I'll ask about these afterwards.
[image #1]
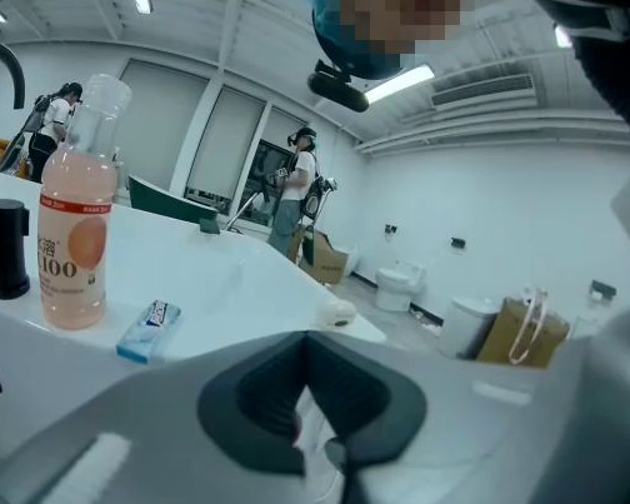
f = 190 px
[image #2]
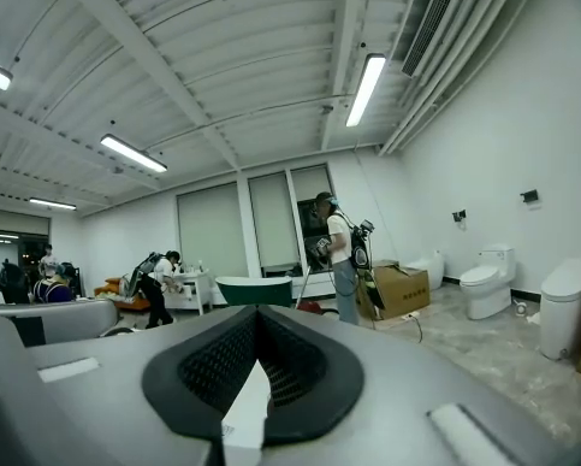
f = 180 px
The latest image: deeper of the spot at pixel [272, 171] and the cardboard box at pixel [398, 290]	the spot at pixel [272, 171]
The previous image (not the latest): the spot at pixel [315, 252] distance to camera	2.26 m
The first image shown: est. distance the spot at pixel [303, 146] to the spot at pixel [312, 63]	1.65 m
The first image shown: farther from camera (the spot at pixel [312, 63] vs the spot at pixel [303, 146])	the spot at pixel [312, 63]
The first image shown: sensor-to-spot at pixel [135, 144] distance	1.78 m
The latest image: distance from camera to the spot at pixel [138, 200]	3.36 m
